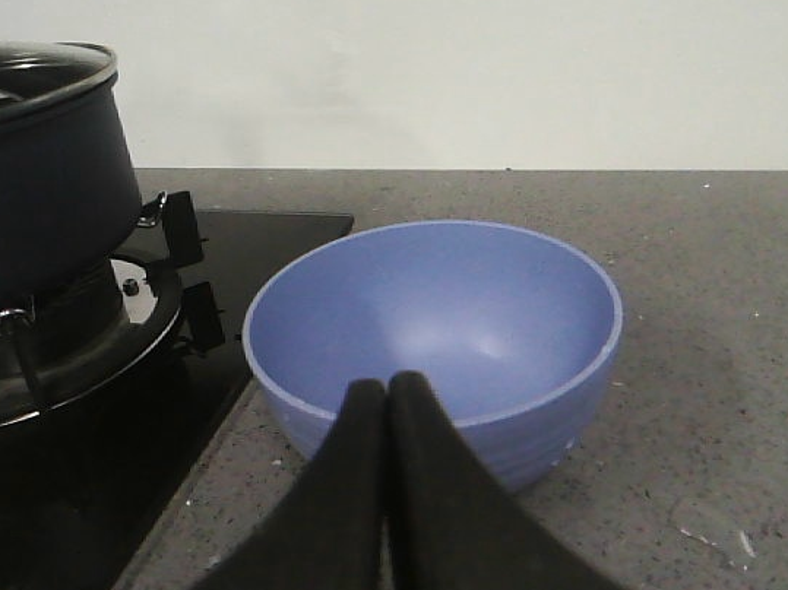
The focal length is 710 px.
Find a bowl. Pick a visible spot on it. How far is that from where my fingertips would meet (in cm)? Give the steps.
Where the fingertips would meet: pixel (394, 428), depth ≈ 11.7 cm
Bowl: pixel (496, 308), depth ≈ 35.2 cm
Forward = object depth - fingertip depth = 35.2 - 11.7 = 23.5 cm
Right of the fingertips ≈ 5.2 cm
Down from the fingertips ≈ 0.5 cm
Total distance = √(forward² + right² + down²) = √(23.5² + 5.2² + 0.5²) = 24.1 cm
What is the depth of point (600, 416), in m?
0.323
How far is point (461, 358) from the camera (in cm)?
35.0
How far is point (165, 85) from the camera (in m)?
0.620
